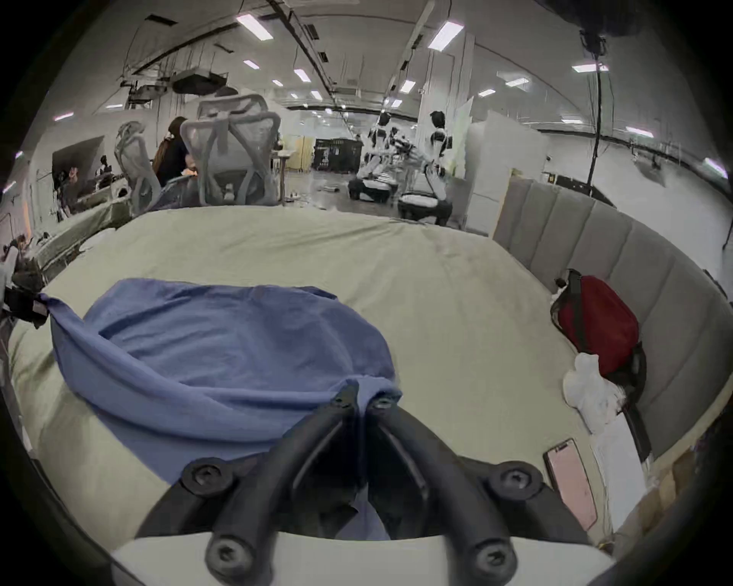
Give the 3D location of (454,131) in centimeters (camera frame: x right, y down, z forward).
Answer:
(137.7, -253.6, 261.7)

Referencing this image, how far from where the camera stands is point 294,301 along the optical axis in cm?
29.6

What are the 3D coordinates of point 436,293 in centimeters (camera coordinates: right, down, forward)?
(15.1, 0.0, 45.7)

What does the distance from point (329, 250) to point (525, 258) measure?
0.725 meters

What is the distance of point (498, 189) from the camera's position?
233.4 centimetres

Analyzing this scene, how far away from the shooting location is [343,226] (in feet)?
2.394

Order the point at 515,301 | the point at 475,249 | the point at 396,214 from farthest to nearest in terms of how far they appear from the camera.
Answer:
the point at 396,214
the point at 475,249
the point at 515,301

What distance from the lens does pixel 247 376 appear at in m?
0.228

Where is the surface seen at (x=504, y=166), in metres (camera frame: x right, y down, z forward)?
(1.792, -1.651, 2.143)

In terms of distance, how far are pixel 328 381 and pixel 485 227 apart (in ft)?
10.301

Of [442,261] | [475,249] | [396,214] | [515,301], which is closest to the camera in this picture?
[515,301]

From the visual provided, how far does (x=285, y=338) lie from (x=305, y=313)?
4.4cm

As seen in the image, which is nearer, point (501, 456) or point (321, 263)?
point (501, 456)

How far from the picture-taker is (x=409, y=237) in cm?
73.1

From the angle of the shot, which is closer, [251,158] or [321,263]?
[321,263]

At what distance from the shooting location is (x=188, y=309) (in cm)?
29.6

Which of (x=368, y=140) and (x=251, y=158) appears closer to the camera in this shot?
(x=251, y=158)

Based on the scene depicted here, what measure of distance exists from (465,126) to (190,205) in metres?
3.616

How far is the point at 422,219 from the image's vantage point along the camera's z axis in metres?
2.604

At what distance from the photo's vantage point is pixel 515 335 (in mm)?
370

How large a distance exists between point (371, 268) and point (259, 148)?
0.894 m

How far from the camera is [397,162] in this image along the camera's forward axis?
10.305ft

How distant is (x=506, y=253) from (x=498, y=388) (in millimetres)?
710
